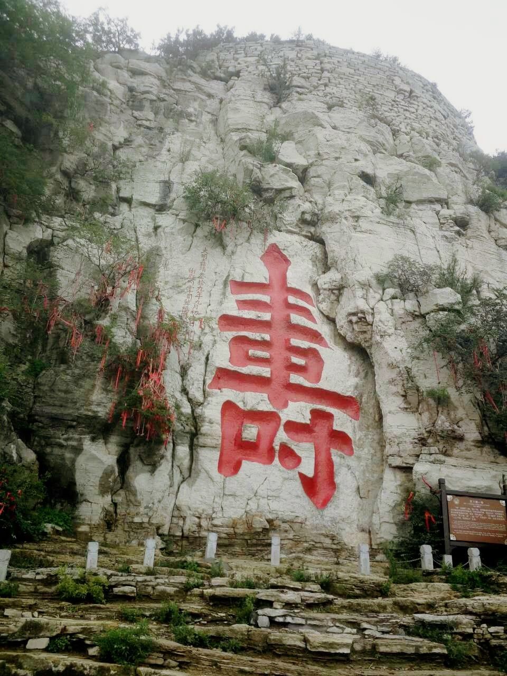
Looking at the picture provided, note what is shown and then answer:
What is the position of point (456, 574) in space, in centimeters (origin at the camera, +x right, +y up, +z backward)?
(271, -316, -727)

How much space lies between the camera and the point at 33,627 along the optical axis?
16.6 ft

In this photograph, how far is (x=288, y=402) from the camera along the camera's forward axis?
9961mm

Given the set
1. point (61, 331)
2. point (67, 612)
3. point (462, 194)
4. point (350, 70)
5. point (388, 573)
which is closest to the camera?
point (67, 612)

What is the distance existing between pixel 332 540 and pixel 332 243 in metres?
6.40

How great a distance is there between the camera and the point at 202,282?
11.3 metres

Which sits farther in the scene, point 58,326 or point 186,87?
point 186,87

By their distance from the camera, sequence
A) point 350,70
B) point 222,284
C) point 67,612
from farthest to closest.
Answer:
1. point 350,70
2. point 222,284
3. point 67,612

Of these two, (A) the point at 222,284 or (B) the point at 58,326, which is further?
(A) the point at 222,284

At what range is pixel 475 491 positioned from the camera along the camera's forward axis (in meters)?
8.63

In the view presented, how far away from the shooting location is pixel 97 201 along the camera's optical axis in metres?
12.1

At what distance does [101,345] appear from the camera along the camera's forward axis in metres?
9.19

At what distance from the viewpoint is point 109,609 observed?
577cm

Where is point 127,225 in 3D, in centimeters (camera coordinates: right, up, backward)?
(-281, 250, -1210)

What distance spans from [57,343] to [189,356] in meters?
2.33

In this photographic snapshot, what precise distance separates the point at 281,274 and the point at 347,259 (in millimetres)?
1474

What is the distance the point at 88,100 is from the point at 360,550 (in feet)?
39.9

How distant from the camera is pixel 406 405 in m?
9.95

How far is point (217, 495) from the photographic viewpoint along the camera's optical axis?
8.91 m

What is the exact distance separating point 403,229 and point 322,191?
2206 millimetres

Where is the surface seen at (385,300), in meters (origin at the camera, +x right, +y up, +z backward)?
(2.71, 0.78, -11.17)

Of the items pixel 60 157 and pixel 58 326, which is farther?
pixel 60 157

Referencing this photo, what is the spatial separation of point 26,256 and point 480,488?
900 centimetres
